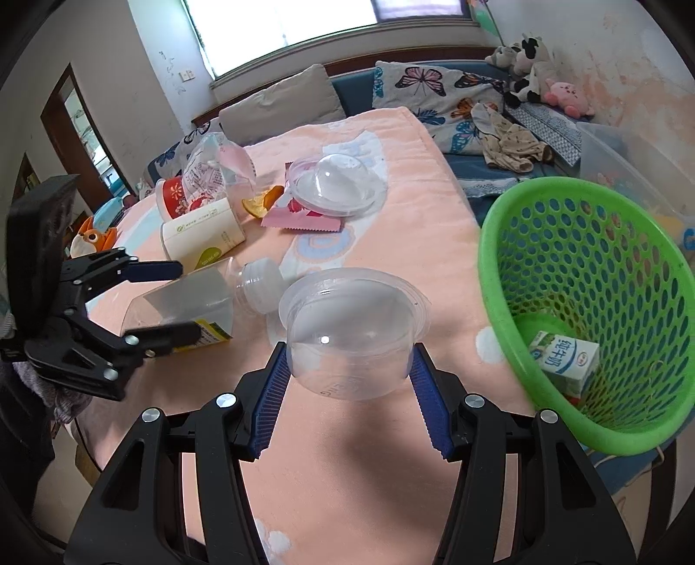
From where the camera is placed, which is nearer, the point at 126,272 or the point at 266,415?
the point at 266,415

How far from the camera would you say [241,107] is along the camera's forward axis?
1023 millimetres

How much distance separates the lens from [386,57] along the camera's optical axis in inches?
42.92

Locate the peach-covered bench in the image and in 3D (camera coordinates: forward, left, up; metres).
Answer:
[391,244], at (0.216, -0.034, 0.030)

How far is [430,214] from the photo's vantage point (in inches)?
8.90

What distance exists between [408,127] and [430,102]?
2.474 ft

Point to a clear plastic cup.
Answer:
[354,337]

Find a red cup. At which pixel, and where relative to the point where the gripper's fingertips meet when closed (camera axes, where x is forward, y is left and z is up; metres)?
[172,202], offset (0.200, 0.271, 0.154)

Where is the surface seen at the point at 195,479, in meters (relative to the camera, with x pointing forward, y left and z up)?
(0.120, 0.105, -0.134)

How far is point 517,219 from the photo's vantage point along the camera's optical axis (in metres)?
0.22

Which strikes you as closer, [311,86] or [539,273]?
[539,273]

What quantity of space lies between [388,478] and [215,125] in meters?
1.52

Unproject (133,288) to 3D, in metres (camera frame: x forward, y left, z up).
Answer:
(0.302, 0.323, -0.012)

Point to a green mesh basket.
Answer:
[578,304]

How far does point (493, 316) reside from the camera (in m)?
0.15

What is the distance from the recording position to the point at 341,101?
41.15 inches

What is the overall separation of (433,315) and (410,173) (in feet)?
0.61

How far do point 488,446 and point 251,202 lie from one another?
32.7cm

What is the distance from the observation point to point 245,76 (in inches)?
57.65

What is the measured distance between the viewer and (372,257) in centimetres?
21.3

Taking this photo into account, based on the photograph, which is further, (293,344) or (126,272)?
(126,272)
